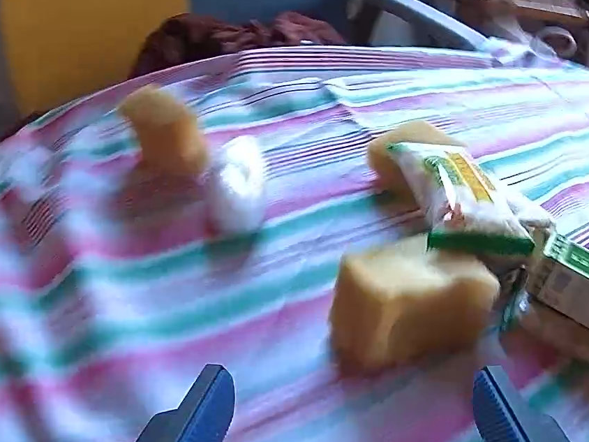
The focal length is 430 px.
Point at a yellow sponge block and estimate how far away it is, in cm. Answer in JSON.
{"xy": [405, 301], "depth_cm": 18.9}
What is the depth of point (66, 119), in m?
0.366
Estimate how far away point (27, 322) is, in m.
0.195
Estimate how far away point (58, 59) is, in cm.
60.8
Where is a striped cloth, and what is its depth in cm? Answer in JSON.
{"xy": [53, 292], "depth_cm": 20.9}
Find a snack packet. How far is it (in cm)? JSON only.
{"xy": [464, 204], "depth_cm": 21.7}
